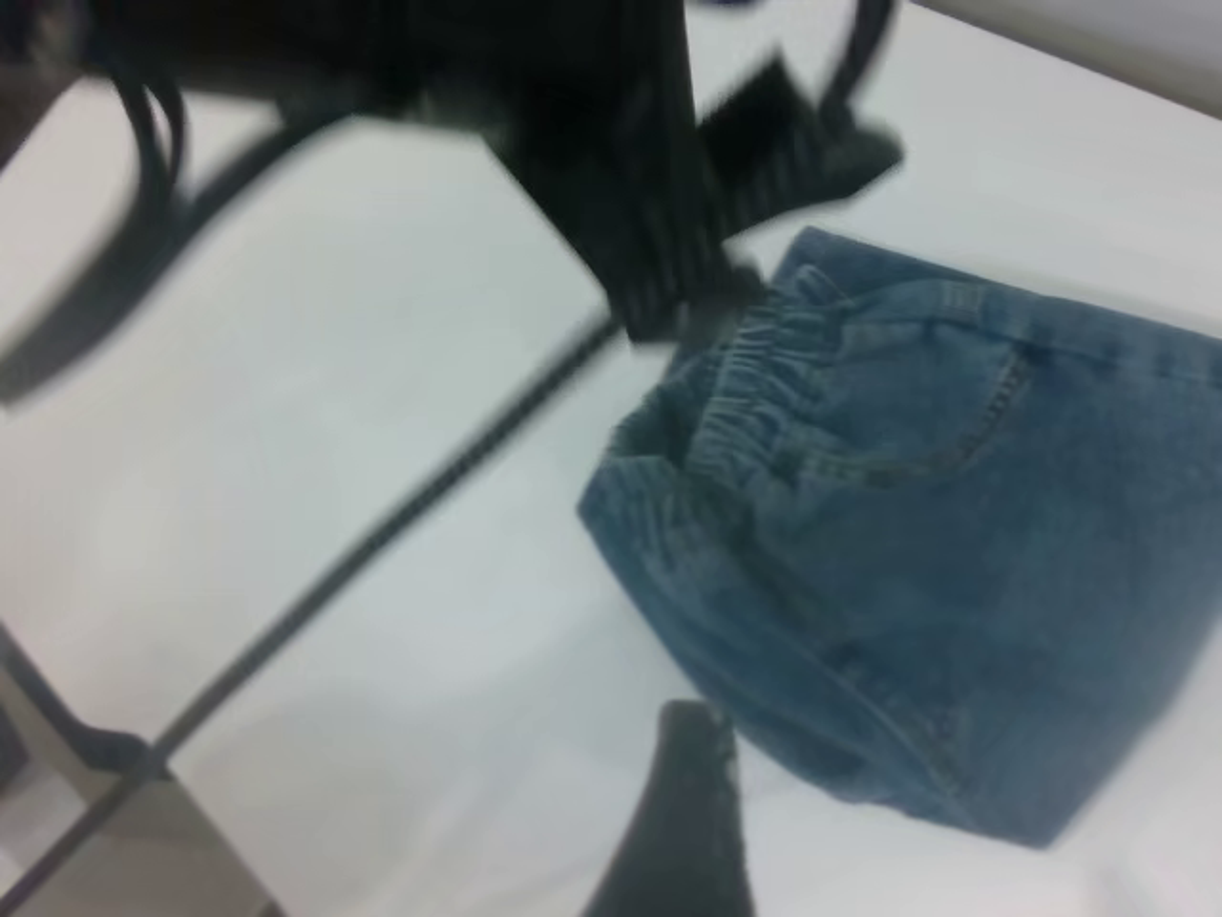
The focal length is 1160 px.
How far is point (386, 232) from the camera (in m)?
0.714
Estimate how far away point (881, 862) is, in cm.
48.9
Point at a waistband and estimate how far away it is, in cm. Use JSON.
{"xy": [764, 373], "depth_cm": 53.3}
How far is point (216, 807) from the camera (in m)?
0.634
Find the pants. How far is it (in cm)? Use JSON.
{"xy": [955, 554], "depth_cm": 47.4}
